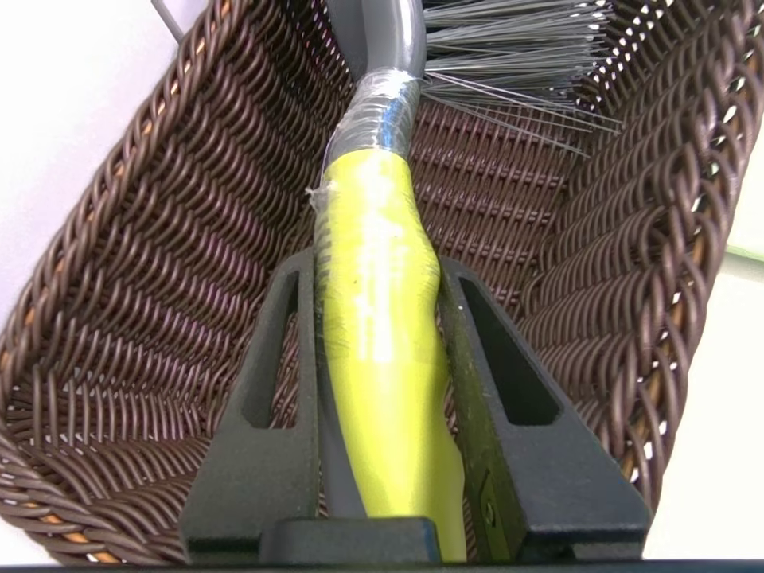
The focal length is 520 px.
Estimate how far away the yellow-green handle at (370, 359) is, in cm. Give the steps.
Physical size ≈ 2.5 cm
Edge pixels: (329, 364), (443, 351)
Size in pixels = √((443 - 329)² + (364 - 351)²) = 115 px
Depth = focal length · physical size / size in pixels = 520 · 2.5 / 115 = 11.3 cm
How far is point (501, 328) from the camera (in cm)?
9.8
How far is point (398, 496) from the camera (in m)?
0.096
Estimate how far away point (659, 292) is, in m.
0.139
